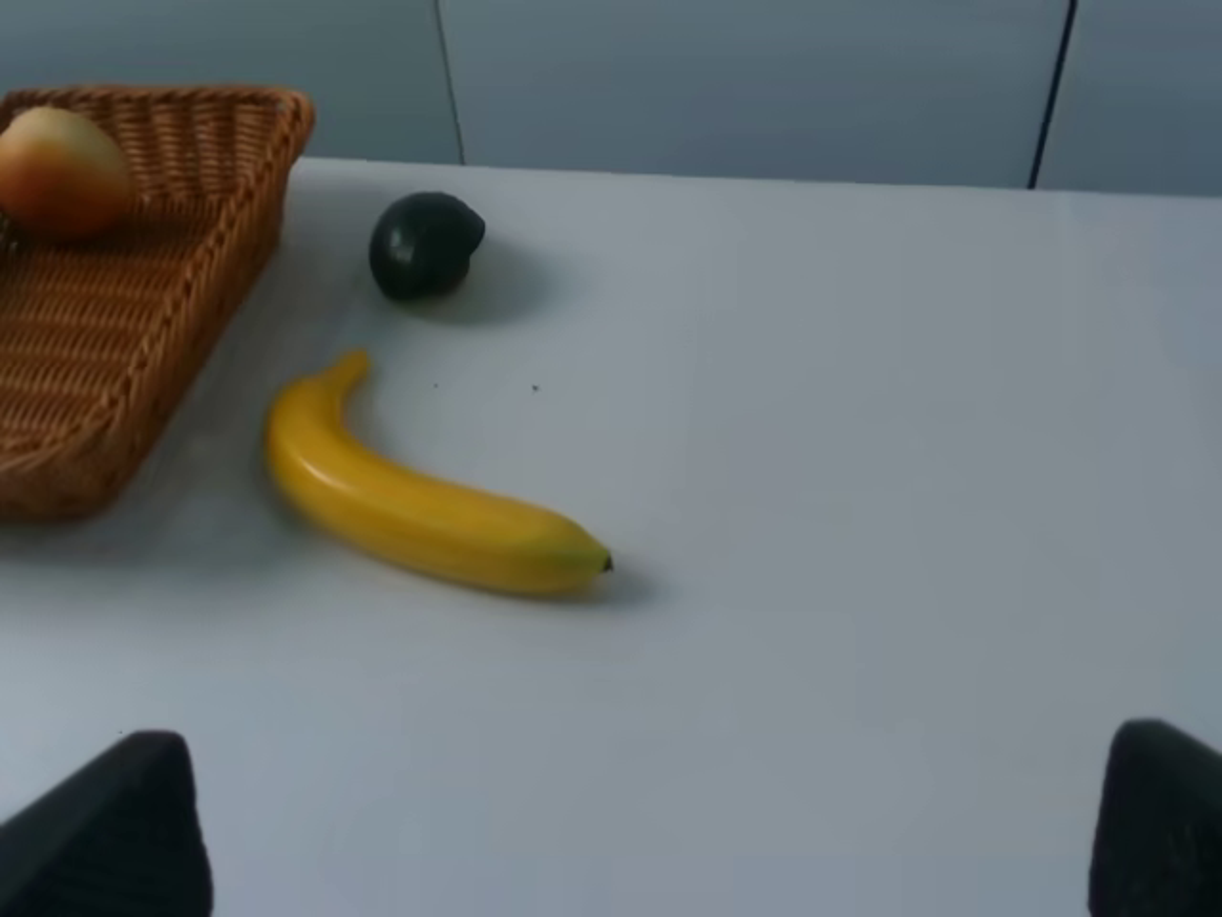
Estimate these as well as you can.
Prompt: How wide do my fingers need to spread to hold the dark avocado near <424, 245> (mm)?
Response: 48 millimeters

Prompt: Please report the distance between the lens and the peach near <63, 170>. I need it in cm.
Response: 59.4 centimeters

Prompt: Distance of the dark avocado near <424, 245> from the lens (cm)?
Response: 57.5 centimeters

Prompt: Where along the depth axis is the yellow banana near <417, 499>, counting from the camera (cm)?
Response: 45.4 centimeters

